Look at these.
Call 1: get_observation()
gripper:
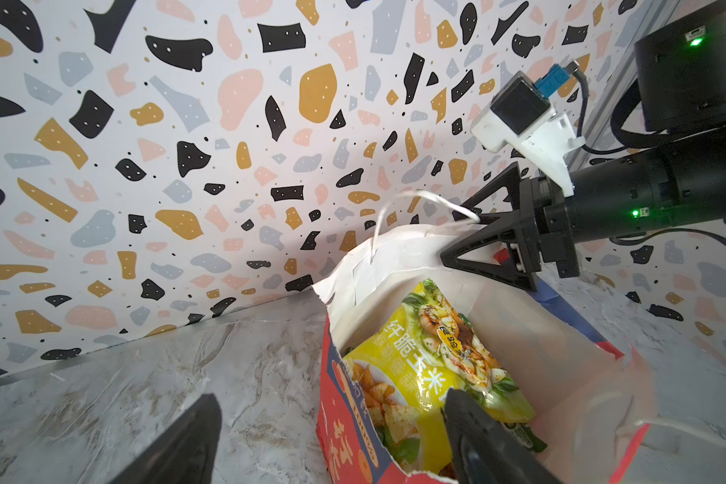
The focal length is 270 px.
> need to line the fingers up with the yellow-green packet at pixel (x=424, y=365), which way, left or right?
Right, I think.
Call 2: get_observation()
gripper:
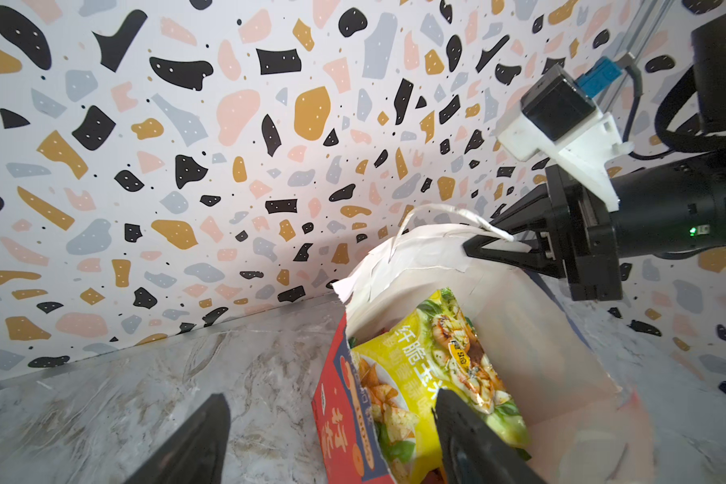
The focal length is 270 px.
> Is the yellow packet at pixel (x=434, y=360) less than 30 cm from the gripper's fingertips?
yep
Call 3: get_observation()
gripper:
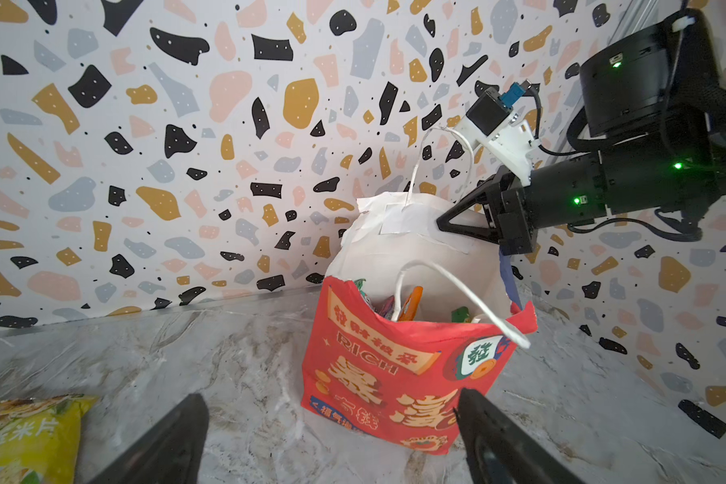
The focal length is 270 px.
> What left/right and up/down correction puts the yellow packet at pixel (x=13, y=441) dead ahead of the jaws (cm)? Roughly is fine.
32 cm to the left and 19 cm down.
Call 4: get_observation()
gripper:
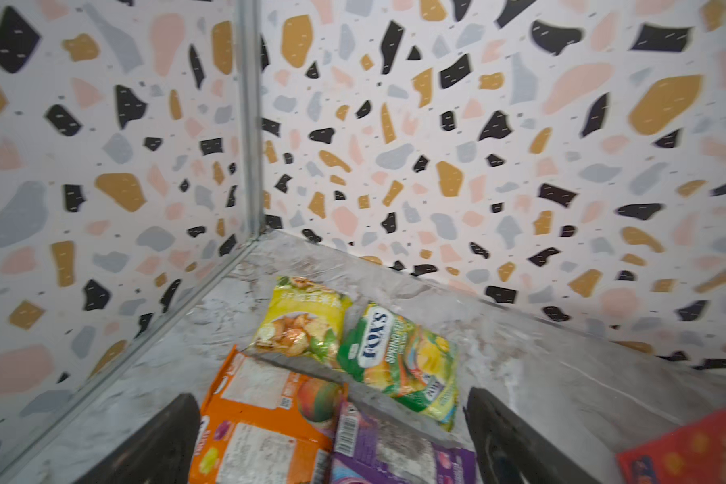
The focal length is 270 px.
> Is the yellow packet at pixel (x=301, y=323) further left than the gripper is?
yep
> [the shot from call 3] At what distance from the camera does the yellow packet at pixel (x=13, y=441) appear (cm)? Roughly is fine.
Looks like 27 cm.
